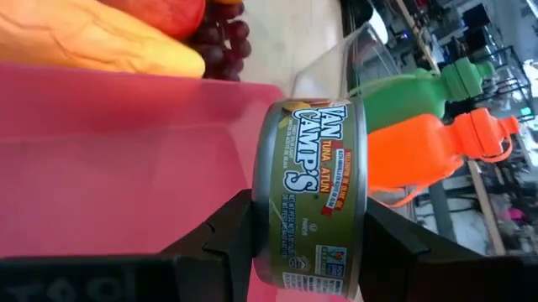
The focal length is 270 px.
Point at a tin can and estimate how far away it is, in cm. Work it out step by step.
Position in the image: (308, 187)
Edges: (253, 195), (365, 199)
Apparent size = √((365 - 253)² + (199 - 195)²) = 112 px
Actual size ≈ 3.5 cm
Depth = focal length · actual size / apparent size = 270 · 3.5 / 112 = 8.4 cm
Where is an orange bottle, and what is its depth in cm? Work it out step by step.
Position in the image: (419, 148)
Edges: (428, 114), (450, 174)
Apparent size = √((450 - 428)² + (174 - 114)²) = 64 px
Actual size ≈ 6.5 cm
Depth = focal length · actual size / apparent size = 270 · 6.5 / 64 = 27.4 cm
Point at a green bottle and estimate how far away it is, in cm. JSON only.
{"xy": [414, 96], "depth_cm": 32.6}
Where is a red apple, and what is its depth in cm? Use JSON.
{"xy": [174, 16], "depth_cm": 17.9}
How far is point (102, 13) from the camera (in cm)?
14.0
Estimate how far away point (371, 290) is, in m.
0.078
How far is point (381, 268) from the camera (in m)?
0.071
